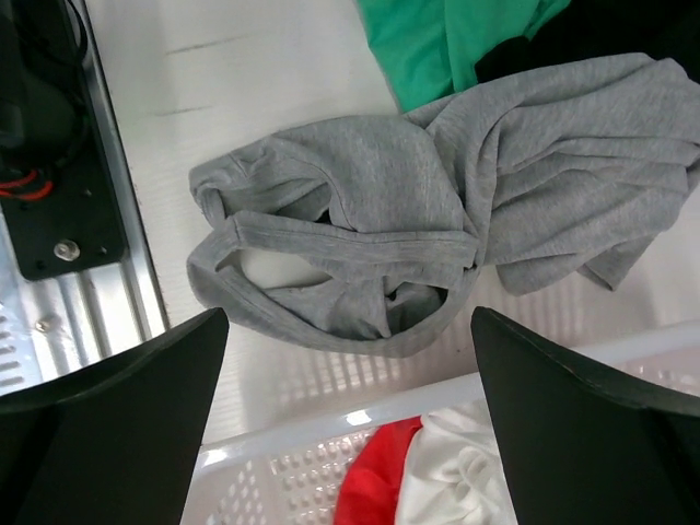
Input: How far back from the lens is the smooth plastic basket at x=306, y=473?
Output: Approx. 31.8 cm.
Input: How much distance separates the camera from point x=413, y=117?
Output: Approx. 28.6 cm.
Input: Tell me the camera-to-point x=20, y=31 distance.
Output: Approx. 26.9 cm.
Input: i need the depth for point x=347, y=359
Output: Approx. 31.7 cm.
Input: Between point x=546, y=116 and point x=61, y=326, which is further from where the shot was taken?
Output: Point x=61, y=326.
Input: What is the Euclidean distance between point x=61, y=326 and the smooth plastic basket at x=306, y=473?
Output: Approx. 20.4 cm.
